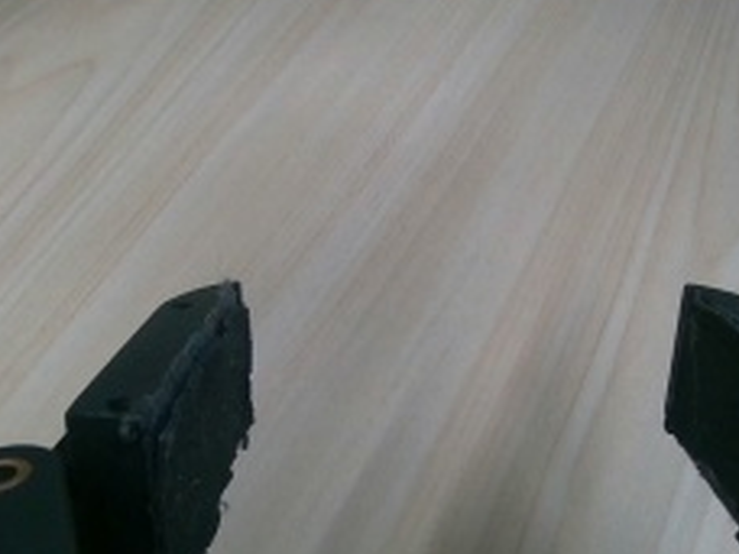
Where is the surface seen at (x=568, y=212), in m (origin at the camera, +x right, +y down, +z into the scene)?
(0.047, -0.015, 0.166)

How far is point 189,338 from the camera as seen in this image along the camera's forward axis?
82mm

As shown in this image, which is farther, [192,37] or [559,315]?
[192,37]

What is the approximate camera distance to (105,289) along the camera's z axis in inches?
6.34

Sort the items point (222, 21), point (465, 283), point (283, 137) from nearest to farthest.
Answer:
point (465, 283) → point (283, 137) → point (222, 21)

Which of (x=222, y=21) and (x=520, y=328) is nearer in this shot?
(x=520, y=328)

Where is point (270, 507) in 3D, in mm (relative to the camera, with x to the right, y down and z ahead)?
(-19, 44, 136)

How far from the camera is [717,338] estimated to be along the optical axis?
0.087 metres

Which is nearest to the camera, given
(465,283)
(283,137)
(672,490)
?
(672,490)

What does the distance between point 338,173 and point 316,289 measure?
3.3 centimetres

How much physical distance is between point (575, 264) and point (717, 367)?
73mm

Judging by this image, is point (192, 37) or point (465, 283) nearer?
point (465, 283)

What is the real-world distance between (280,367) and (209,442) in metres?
0.066

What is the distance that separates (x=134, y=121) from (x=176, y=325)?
11.6 cm

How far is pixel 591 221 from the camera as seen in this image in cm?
16.4

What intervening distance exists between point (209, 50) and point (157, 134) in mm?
32

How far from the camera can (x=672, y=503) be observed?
0.132 m

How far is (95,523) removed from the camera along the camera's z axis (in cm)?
6.9

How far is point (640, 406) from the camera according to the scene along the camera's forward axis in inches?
5.58

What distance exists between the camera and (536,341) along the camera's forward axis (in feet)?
0.492

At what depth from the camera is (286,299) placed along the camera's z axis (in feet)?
0.517

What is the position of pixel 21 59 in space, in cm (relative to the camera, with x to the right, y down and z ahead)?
(-9.6, -6.0, 19.8)

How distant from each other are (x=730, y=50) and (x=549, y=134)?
61 mm
